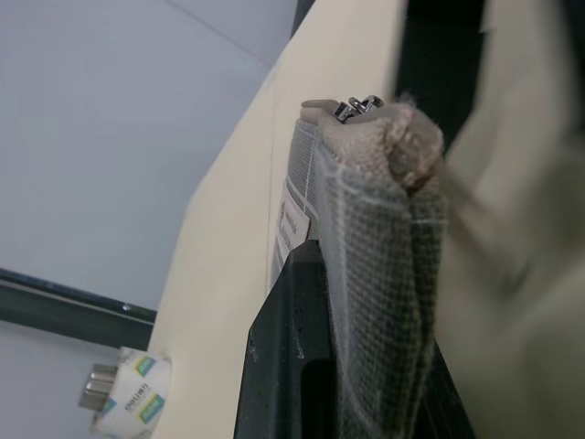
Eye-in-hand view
Which sits further from the lens, the point at (518, 273) or the point at (124, 390)?
Answer: the point at (124, 390)
For the log: distance between the point at (130, 403) and the point at (107, 383), in millimetres?
Answer: about 33 millimetres
Along the viewing direction, how far away is the point at (130, 403), in millimetres?
Answer: about 375 millimetres
the point at (548, 301) further from lens than the point at (107, 401)
Write 1 for yes and 0 for no.
Answer: 0
how far apart the point at (518, 273) and the point at (107, 401)
I need it in millimetres.
Answer: about 406 millimetres
Quick one: depth of the point at (305, 325), in millimetres?
Answer: about 62 millimetres
Tell me how far into the scene the point at (107, 383) sits, measured from the camera. I need it in millimetres.
Answer: about 381 millimetres
